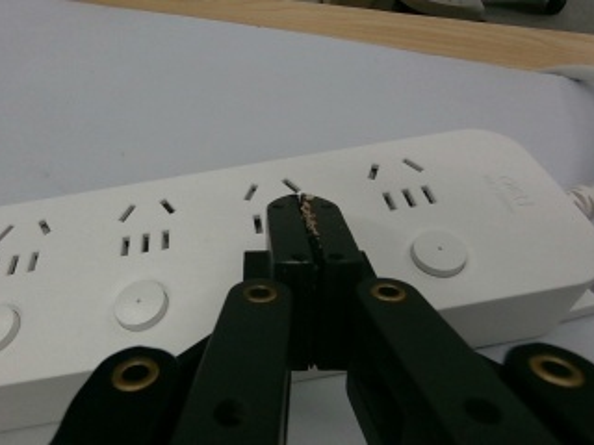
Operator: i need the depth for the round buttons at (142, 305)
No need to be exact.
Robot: ~11 centimeters
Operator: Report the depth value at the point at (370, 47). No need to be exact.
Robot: ~26 centimeters
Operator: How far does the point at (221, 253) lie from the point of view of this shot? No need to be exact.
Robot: ~12 centimeters
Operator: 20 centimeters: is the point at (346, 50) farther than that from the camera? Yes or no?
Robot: Yes
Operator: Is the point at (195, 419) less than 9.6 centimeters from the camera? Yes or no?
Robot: Yes
